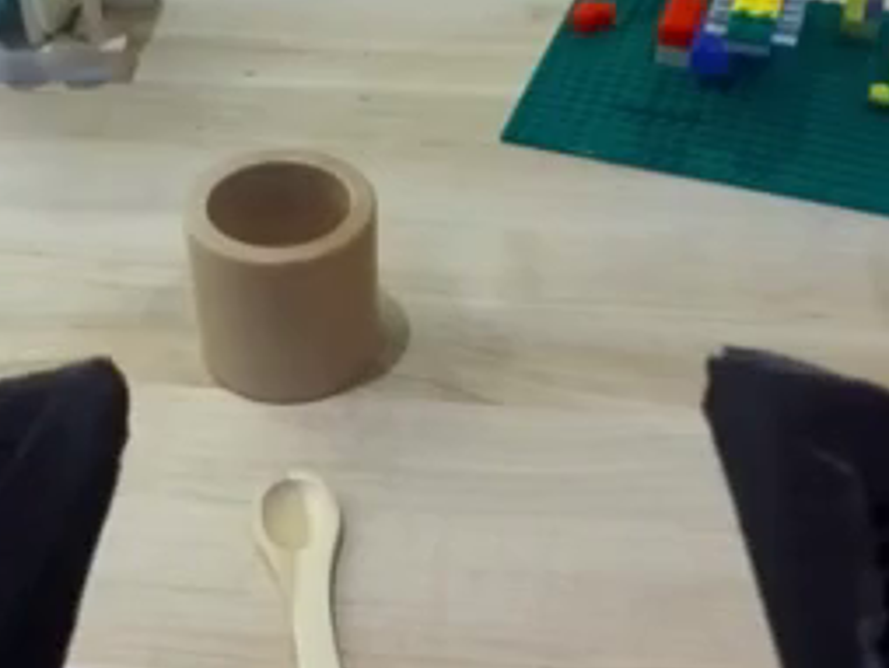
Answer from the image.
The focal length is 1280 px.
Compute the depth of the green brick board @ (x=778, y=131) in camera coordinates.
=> 516mm.
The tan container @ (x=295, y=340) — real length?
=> 79mm.
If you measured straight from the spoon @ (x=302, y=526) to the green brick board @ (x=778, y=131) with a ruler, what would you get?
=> 269mm.
